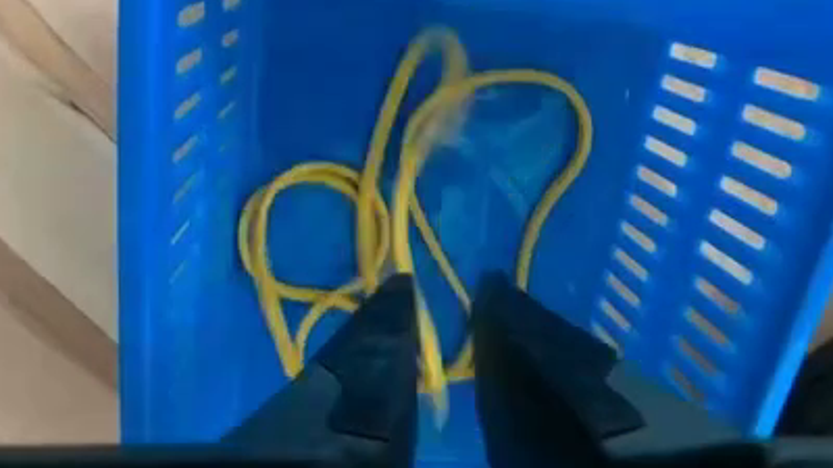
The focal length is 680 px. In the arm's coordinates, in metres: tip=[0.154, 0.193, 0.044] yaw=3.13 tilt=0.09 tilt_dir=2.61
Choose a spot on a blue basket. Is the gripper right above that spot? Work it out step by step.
Blue basket: at (209, 123)
Spot straight below the gripper: (419, 183)
Error right in the picture ≈ -0.040 m
Error up in the picture ≈ 0.025 m
Picture right, in the arm's axes = (cos(yaw), sin(yaw)) = (cos(3.13), sin(3.13)) = (-1.000, 0.012)
Picture up, in the arm's axes = (-sin(yaw), cos(yaw)) = (-0.012, -1.000)
Move = error right * picture right + error up * picture up = -0.040 * (-1.000, 0.012) + 0.025 * (-0.012, -1.000) = (0.040, -0.025) m
Target = tip + move = (0.154, 0.193) + (0.040, -0.025) = (0.194, 0.168) m
Distance to move = sqrt(0.040^2 + (-0.025)^2) = 0.047 m
Lined up (within 0.02 m)? 0.047 >= 0.02, so no
